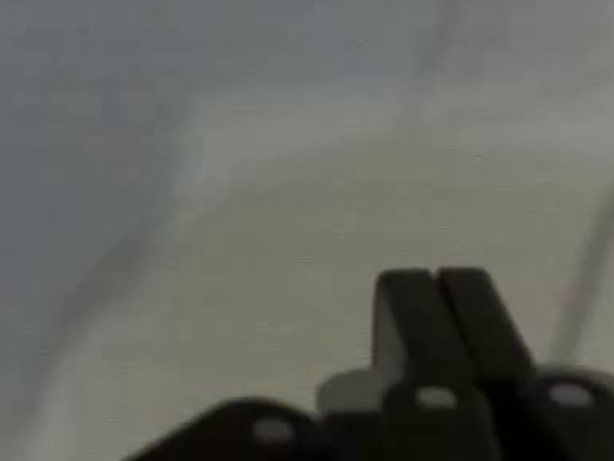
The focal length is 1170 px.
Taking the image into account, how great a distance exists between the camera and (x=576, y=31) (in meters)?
0.300

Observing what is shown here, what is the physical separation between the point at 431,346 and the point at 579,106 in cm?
16.9

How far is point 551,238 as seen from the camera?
0.291 metres

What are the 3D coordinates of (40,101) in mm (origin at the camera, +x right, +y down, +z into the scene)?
(-70, -34, 302)

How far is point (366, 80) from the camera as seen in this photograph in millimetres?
300

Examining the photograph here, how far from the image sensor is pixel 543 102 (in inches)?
11.72

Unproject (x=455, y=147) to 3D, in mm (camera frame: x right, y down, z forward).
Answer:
(37, -21, 296)

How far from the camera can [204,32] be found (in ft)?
0.995

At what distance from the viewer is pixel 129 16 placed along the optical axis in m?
0.304

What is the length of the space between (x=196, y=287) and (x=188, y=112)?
4.6 cm

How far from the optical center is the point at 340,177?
0.972 ft

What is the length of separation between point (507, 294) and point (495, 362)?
155 mm

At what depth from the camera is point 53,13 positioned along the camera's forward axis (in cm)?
30.5

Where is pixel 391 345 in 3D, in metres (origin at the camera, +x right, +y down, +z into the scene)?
(0.011, 0.015, 0.153)

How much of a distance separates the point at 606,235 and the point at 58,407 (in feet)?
0.467

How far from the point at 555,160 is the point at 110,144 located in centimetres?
11.2

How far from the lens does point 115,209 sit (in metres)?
0.297
